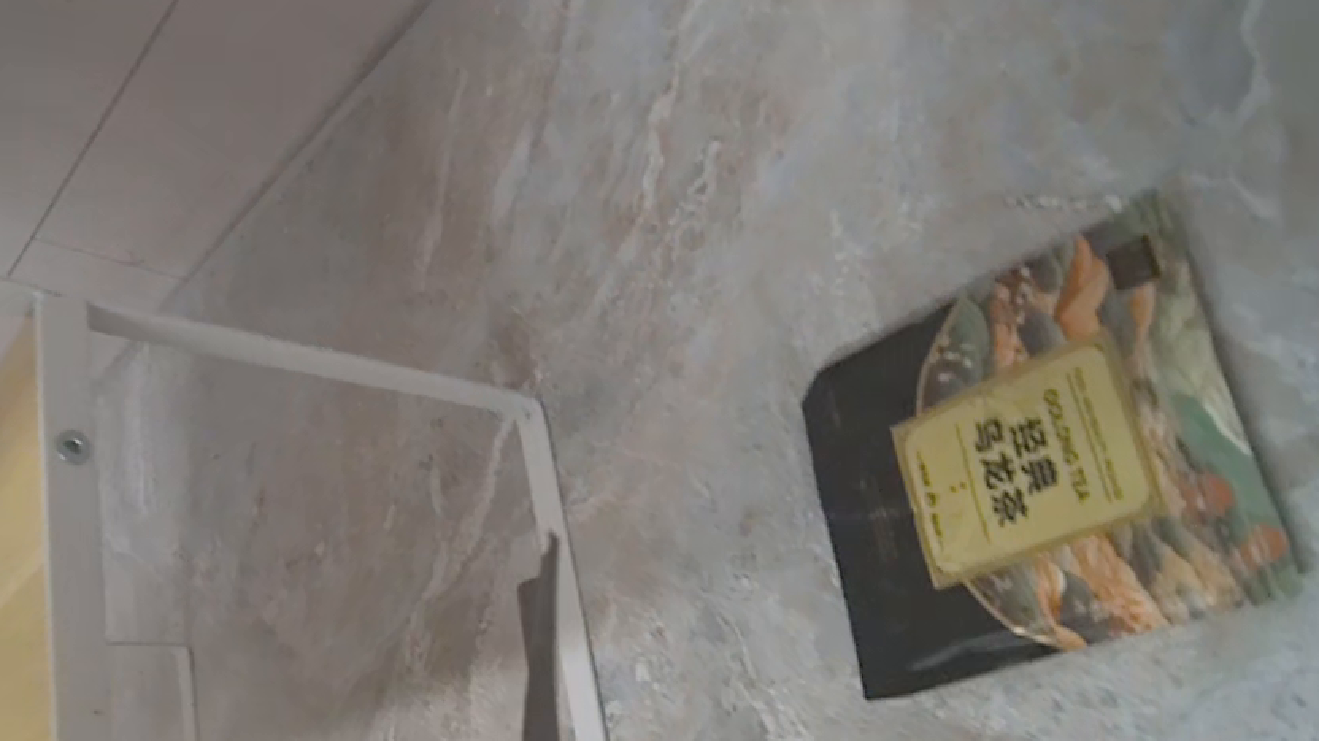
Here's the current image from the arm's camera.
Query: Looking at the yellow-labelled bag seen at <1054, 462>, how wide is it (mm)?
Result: The true width of the yellow-labelled bag seen at <1054, 462> is 91mm.
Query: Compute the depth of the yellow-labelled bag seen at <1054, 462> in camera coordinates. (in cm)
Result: In camera coordinates, the yellow-labelled bag seen at <1054, 462> has a depth of 23.1cm.
